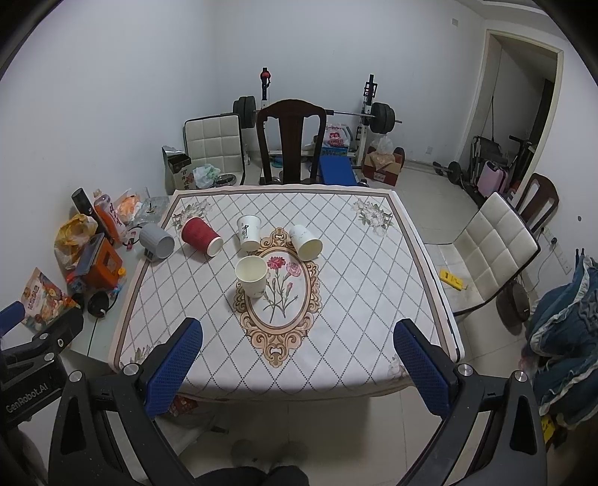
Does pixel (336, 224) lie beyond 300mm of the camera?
yes
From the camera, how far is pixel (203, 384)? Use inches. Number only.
16.2
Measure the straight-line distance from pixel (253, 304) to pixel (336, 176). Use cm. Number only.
158.6
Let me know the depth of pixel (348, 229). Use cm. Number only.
72.2
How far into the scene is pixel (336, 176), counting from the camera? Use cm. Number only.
185.3
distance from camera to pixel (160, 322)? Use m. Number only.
0.494
